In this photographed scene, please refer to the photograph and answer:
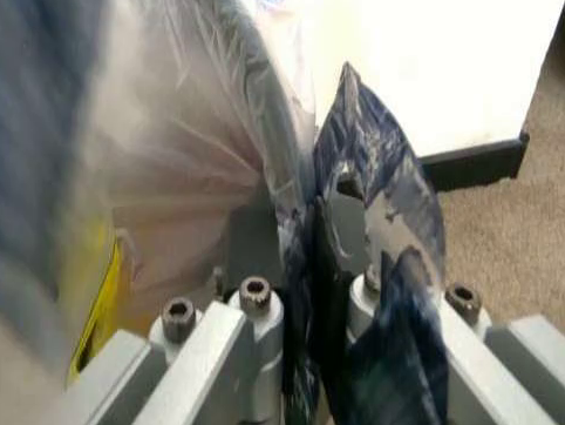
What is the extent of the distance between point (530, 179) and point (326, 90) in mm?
339

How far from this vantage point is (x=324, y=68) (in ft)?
1.447

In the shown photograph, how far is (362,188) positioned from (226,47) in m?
0.050

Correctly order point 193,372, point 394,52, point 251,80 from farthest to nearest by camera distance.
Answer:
point 394,52 > point 251,80 > point 193,372

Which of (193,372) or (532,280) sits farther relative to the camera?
(532,280)

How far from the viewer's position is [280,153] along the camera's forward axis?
108mm

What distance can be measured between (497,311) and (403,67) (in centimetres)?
23.7

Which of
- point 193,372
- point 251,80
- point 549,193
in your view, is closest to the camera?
point 193,372

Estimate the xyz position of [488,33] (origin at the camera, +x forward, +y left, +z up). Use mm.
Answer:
(462, -239, 158)

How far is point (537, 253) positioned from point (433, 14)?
0.861 ft

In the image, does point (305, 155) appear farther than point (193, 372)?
Yes

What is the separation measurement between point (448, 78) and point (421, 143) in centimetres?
7.5

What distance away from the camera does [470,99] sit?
1.666 feet

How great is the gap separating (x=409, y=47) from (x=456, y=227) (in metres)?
0.201

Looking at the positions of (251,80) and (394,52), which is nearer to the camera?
(251,80)

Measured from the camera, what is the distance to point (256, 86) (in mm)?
107

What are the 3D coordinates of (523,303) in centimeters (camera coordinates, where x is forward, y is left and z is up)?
(46.7, -27.5, -7.8)

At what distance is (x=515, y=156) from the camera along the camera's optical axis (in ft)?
1.863

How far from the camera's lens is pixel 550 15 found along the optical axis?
46.7 centimetres

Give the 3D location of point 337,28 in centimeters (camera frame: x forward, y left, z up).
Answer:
(41.8, -5.9, 15.1)

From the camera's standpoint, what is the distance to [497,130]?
54.6 centimetres

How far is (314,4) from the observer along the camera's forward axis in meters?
0.399

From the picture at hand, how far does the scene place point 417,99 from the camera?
49.0cm
